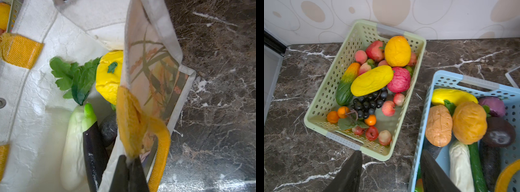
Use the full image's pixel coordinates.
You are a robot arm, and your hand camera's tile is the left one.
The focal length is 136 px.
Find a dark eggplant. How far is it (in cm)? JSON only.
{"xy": [95, 152], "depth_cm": 20.1}
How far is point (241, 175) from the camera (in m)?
0.217
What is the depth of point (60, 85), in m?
0.215
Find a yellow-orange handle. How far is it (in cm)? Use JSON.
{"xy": [133, 123], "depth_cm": 8.8}
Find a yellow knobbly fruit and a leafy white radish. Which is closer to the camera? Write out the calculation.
Yellow knobbly fruit: at (109, 78), depth ≈ 15.3 cm
Leafy white radish: at (74, 147), depth ≈ 21.9 cm
Depths: 15.3 < 21.9
Closer: yellow knobbly fruit
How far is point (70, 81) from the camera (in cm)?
22.1
